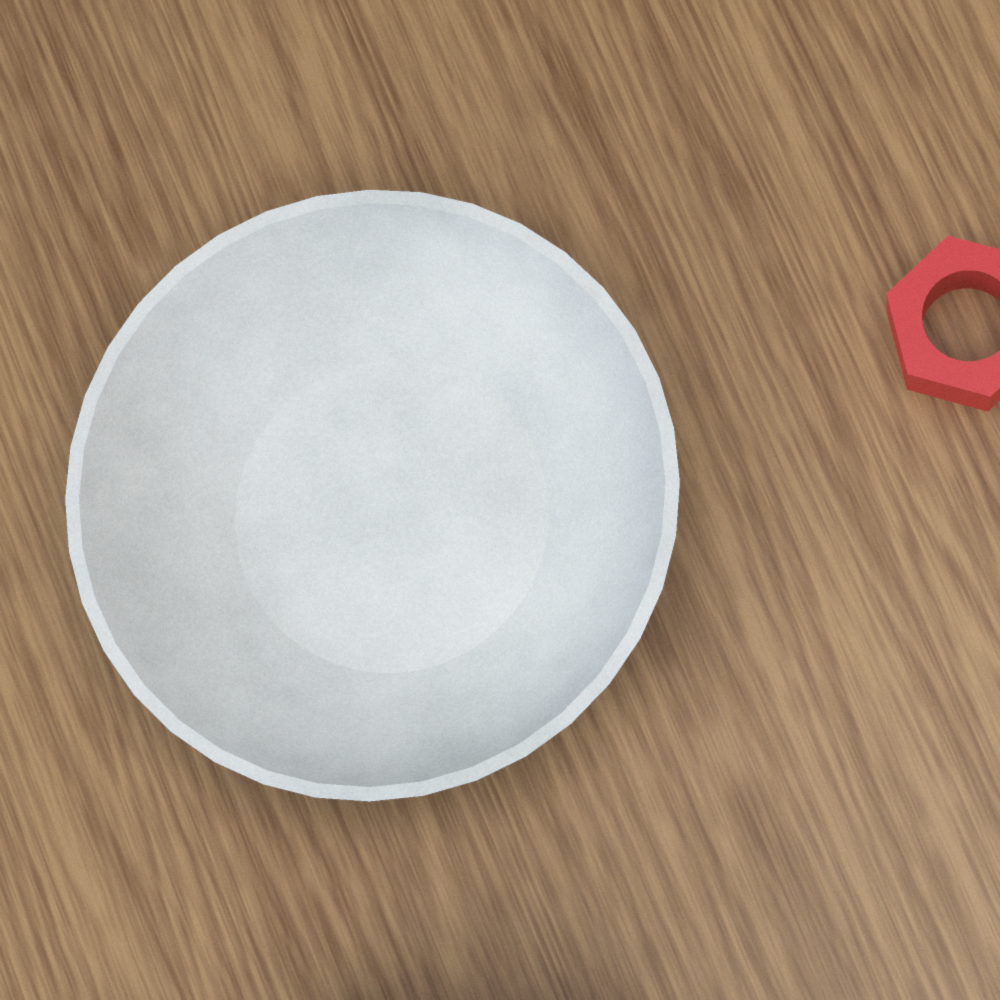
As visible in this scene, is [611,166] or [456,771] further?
[611,166]

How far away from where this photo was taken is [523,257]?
0.71m

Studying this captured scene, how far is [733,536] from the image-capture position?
727 mm

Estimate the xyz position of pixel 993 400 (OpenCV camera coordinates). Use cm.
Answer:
(10.8, -2.2, 71.7)

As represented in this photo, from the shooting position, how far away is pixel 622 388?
2.326 ft

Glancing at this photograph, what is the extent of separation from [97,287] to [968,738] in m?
0.22

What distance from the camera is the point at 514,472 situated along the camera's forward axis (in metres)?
0.73

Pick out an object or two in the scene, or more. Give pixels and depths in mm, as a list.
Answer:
- nut (912,339): 713 mm

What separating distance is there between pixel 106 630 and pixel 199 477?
4.8 cm

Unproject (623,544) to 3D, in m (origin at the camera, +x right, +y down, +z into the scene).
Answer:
(0.027, 0.010, 0.709)

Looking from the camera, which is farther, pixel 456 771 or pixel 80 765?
pixel 80 765

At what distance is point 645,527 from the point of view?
702 mm

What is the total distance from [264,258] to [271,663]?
0.09m

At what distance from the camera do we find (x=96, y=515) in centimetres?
71.3

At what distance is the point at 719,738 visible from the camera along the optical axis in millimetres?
720

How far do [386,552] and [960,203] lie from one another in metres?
0.15

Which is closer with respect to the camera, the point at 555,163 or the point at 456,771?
the point at 456,771

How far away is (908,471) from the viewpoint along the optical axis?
725 mm
